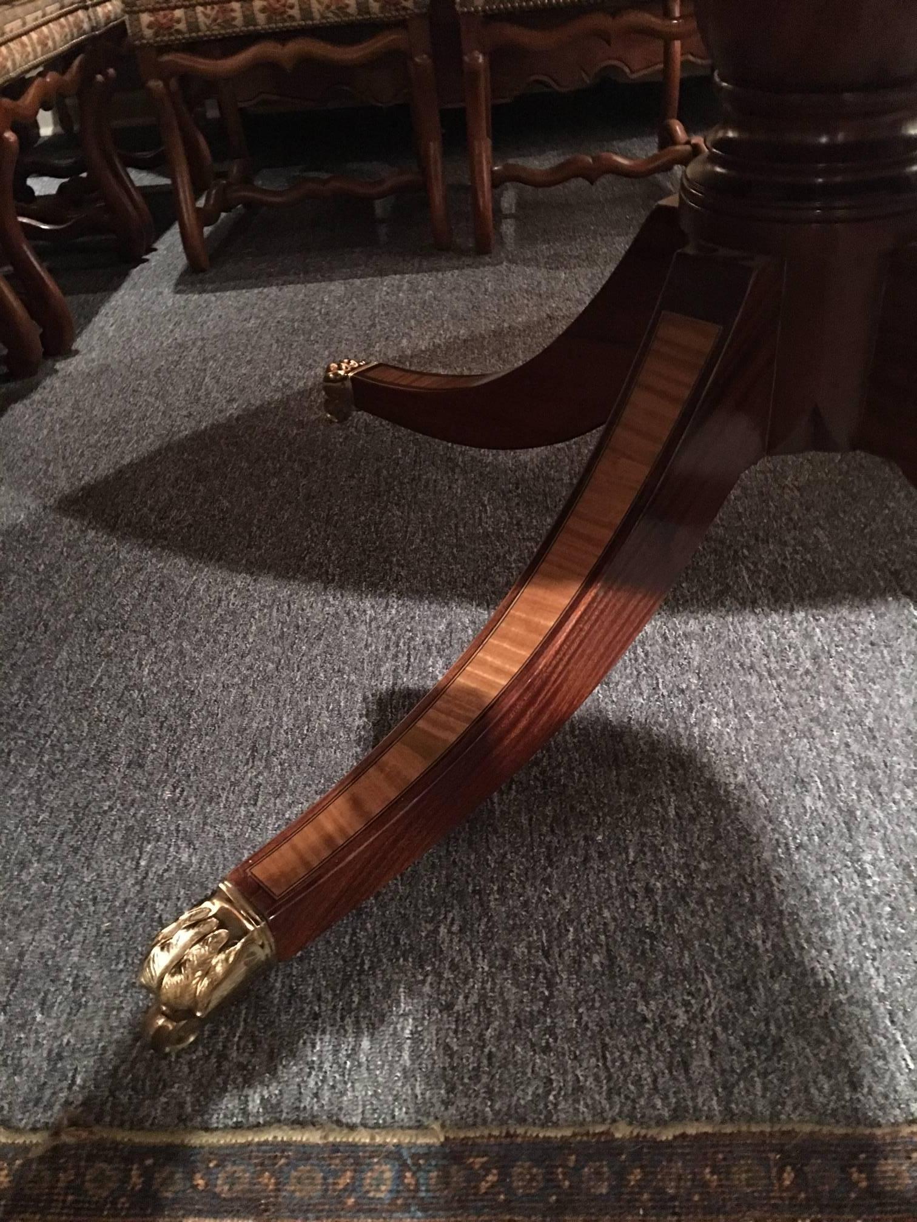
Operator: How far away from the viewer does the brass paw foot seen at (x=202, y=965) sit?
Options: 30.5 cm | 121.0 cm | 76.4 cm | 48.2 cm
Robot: 76.4 cm
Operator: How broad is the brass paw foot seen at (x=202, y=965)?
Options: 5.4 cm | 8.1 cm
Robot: 5.4 cm
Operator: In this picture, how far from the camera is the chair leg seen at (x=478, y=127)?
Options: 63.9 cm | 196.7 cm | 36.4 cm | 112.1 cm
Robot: 196.7 cm
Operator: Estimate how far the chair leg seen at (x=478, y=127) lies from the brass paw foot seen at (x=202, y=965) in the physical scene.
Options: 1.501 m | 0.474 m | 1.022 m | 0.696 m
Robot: 1.501 m
